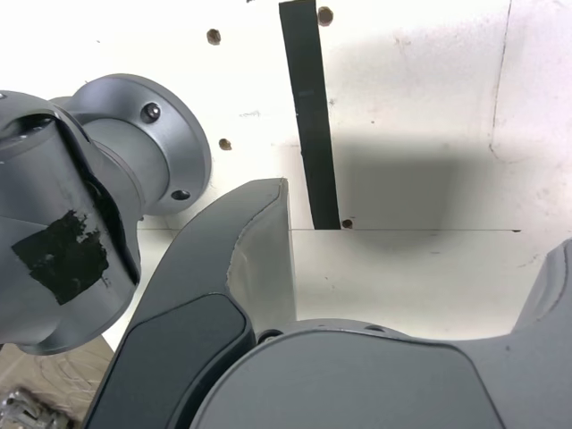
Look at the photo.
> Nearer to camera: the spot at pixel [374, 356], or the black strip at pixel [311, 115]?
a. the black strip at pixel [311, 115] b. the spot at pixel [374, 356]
b
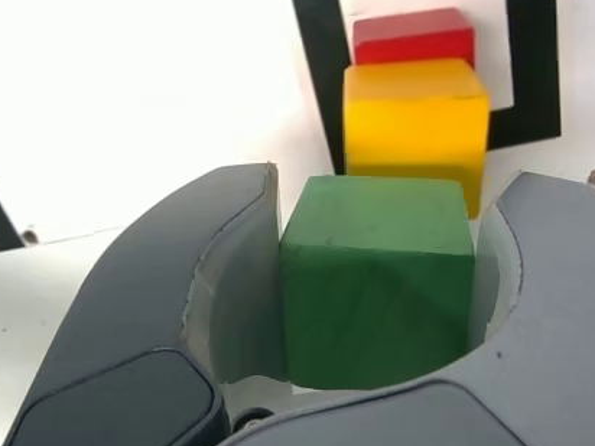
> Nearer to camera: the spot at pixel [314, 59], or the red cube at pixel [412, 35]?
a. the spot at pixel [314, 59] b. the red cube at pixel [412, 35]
b
